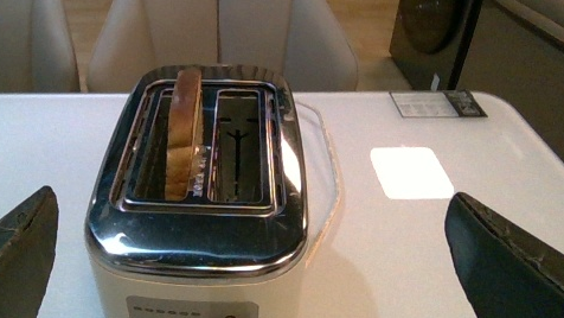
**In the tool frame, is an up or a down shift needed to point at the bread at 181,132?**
down

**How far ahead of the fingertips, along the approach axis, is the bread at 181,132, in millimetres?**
about 214 mm

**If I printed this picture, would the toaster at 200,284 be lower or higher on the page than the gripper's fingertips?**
lower

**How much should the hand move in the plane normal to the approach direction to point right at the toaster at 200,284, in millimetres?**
left by 15 mm, then down by 167 mm

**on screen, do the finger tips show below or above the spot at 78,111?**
below

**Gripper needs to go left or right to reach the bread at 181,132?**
left

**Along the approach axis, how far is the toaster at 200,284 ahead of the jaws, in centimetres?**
about 11.3 cm

